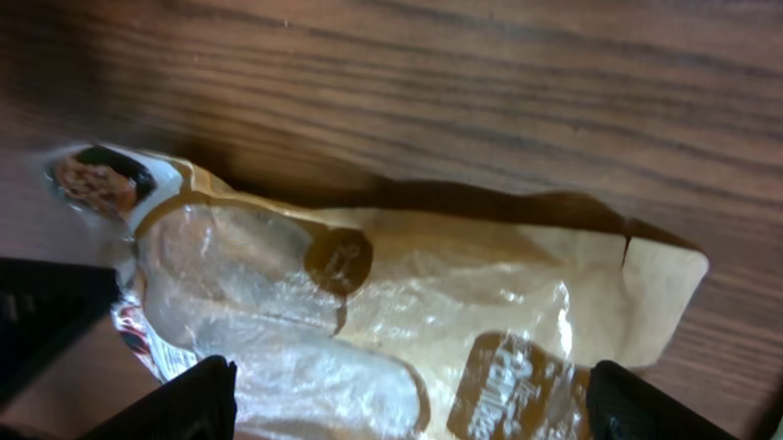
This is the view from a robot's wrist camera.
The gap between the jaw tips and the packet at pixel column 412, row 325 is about 6 centimeters.
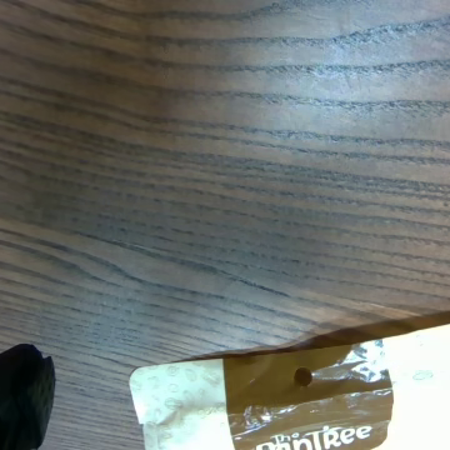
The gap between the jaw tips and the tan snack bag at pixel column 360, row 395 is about 10 centimeters.
